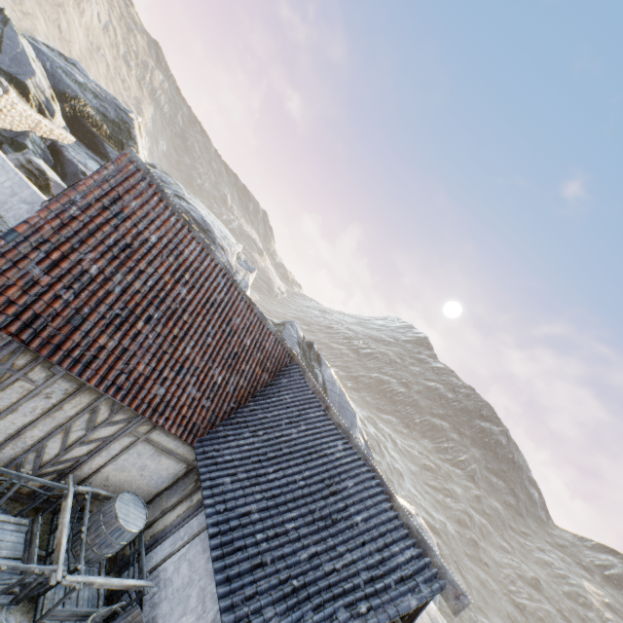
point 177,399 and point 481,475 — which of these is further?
point 481,475

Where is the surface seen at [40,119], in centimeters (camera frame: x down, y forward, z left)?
(-919, 1489, 1296)

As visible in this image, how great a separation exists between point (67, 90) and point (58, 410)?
73.3ft

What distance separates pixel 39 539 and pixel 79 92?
24.1 meters

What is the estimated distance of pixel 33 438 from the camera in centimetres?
586

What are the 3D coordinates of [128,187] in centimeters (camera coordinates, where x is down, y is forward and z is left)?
(-267, 670, 395)

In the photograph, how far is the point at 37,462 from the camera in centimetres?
609

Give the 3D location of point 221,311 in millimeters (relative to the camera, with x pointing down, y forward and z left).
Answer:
(-14, 8664, 2504)

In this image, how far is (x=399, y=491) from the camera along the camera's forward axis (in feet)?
152

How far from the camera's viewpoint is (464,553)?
4728 centimetres

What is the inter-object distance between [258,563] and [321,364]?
22.2 metres

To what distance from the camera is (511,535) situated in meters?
65.8

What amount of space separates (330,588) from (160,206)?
8445mm

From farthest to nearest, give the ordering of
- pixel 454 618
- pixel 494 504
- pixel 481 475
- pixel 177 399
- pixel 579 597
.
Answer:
1. pixel 481 475
2. pixel 494 504
3. pixel 579 597
4. pixel 454 618
5. pixel 177 399

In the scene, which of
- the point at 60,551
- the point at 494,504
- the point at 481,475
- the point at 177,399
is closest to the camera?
the point at 60,551

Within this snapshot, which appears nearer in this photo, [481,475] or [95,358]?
[95,358]

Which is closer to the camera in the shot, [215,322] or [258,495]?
[258,495]

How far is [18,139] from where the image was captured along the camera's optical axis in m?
14.6

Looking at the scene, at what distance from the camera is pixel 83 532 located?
5.92m

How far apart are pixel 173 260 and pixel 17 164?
1050 cm

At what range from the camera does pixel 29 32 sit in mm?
70750

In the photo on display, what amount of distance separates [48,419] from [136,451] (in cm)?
191

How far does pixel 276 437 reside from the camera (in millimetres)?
8117
